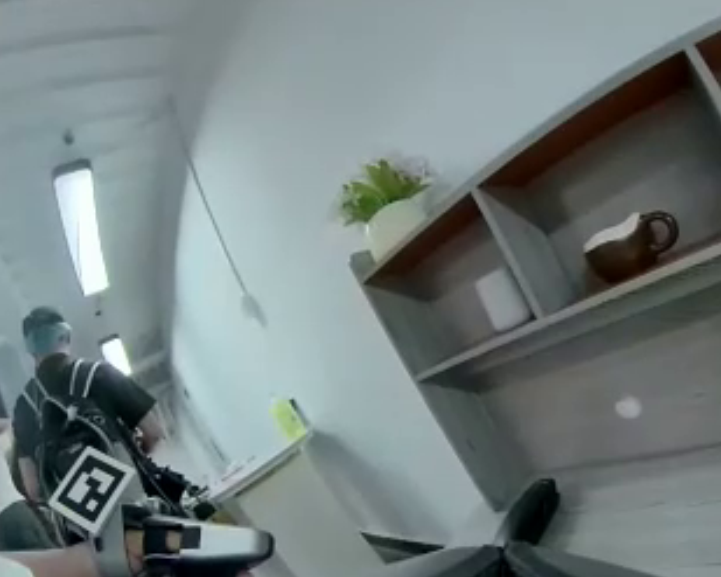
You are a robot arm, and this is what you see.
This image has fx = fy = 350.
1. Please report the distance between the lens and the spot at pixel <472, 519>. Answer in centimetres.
63.2 centimetres
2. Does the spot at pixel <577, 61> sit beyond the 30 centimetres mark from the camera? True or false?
True
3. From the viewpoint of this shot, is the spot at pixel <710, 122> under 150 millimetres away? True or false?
False
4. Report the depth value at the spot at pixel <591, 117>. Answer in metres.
0.370 metres
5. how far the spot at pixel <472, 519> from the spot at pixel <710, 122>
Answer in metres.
0.846 metres
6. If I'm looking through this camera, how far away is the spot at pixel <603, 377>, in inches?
19.4 inches
